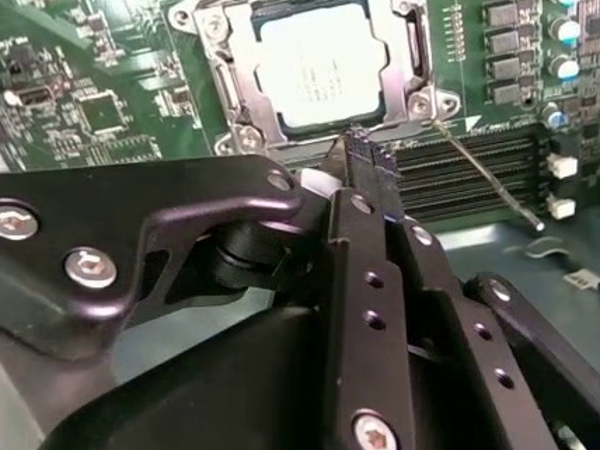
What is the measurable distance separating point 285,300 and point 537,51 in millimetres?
158

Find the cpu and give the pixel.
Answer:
(317, 75)

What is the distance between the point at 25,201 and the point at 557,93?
206 mm

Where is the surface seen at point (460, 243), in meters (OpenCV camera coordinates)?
(0.074, 0.008, 0.255)

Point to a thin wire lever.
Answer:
(485, 174)

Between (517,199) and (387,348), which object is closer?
(387,348)

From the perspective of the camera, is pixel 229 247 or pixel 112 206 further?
pixel 229 247

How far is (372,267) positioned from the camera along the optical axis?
0.313ft

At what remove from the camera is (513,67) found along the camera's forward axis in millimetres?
206

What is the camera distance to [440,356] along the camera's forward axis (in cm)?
9.1

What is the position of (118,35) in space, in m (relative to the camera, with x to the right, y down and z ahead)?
(-0.069, -0.072, 0.210)

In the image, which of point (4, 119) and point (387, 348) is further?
point (4, 119)

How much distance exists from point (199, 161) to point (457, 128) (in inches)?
6.02

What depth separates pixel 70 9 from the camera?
0.205m

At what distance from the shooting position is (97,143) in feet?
0.775

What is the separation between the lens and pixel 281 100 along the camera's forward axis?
21.5 cm

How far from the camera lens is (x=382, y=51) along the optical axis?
0.204 meters

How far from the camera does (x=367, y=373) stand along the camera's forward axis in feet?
0.234

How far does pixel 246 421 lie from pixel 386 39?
0.545 feet
